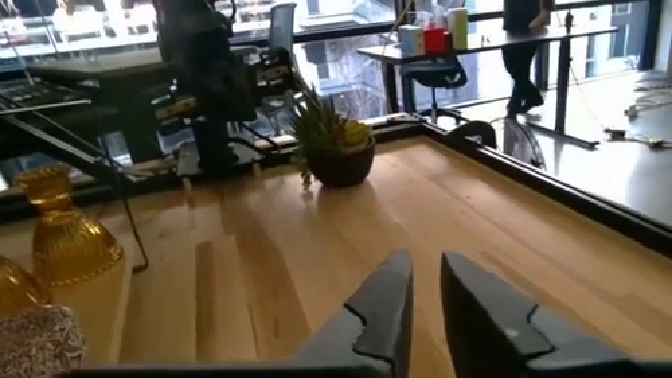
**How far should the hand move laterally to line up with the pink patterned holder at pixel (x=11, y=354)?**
left by 8.4 in

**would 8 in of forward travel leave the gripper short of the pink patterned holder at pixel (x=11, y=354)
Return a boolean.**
false

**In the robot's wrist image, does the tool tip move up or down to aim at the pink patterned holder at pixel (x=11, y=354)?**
down

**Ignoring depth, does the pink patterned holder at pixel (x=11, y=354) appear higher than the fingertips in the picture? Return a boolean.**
false

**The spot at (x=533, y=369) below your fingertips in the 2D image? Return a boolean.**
true

